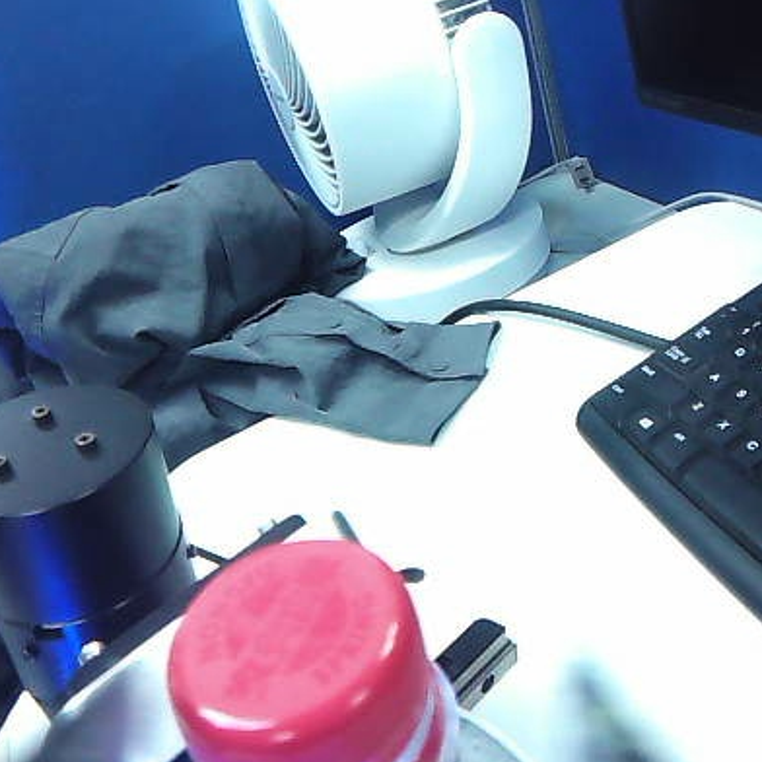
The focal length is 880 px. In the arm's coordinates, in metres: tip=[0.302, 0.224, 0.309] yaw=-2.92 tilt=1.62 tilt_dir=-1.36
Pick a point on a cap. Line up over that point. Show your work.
Cap: at (302, 658)
Going straight down, the gripper lands at: (388, 754)
Offset right in the picture ≈ -0.009 m
Offset up in the picture ≈ 0.010 m
Picture right, in the arm's axes = (cos(yaw), sin(yaw)) = (cos(-2.92), sin(-2.92)) = (-0.976, -0.220)
Picture up, in the arm's axes = (-sin(yaw), cos(yaw)) = (0.220, -0.976)
Move = offset right × picture right + offset up × picture up = -0.009 × (-0.976, -0.220) + 0.010 × (0.220, -0.976) = (0.011, -0.008) m
Goal = tip + move = (0.302, 0.224) + (0.011, -0.008) = (0.313, 0.216) m
Distance to move = √(0.011² + (-0.008)²) = 0.014 m
Already lined up (within 0.02 m)? 0.014 < 0.02, so yes
